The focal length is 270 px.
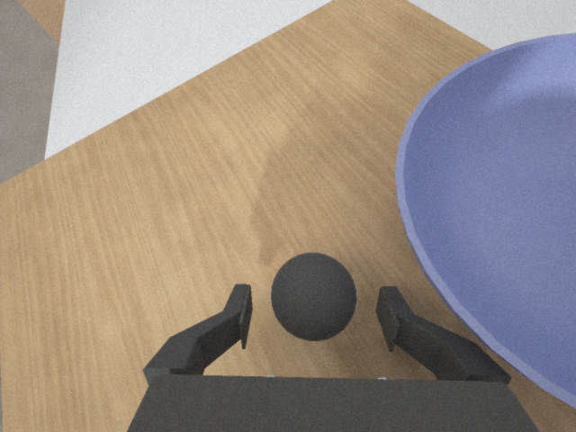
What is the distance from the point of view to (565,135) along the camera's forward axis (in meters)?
0.146

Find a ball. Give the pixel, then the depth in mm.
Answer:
(313, 296), 109 mm

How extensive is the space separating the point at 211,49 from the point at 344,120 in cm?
15.6

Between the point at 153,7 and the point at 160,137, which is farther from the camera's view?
the point at 153,7

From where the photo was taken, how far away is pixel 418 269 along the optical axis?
0.144 m

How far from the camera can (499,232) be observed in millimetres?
140

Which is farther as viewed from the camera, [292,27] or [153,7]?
[153,7]

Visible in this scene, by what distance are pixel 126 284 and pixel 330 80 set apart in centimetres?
20.4

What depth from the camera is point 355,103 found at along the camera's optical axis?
19.8 cm

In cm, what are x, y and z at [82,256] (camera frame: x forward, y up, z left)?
(18.4, -2.8, 13.9)

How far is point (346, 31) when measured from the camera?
0.759 feet

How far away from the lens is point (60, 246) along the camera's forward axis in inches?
7.51

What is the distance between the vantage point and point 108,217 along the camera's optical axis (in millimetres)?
194

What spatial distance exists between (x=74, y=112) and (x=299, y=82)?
0.211 m

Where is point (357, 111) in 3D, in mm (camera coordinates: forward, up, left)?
(194, 75, -50)

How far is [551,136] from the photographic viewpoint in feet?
0.486

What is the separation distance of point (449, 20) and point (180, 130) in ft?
0.761

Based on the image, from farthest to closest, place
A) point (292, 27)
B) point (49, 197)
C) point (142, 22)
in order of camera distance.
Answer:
1. point (142, 22)
2. point (292, 27)
3. point (49, 197)
